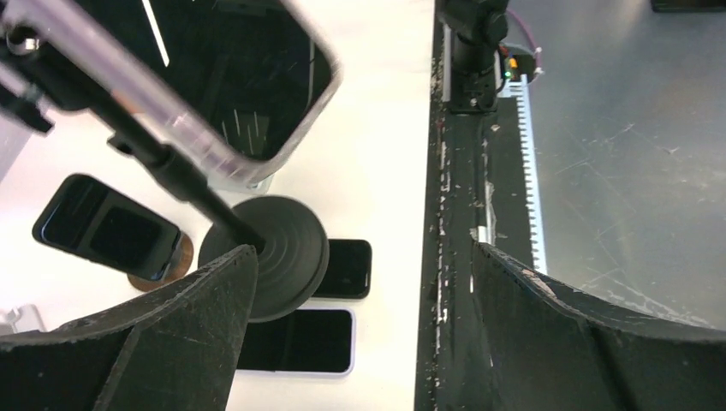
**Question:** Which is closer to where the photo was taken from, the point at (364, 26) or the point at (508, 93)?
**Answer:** point at (508, 93)

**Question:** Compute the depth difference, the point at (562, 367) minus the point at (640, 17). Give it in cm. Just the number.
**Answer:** -53.0

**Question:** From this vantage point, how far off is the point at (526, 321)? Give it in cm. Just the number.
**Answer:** 9.8

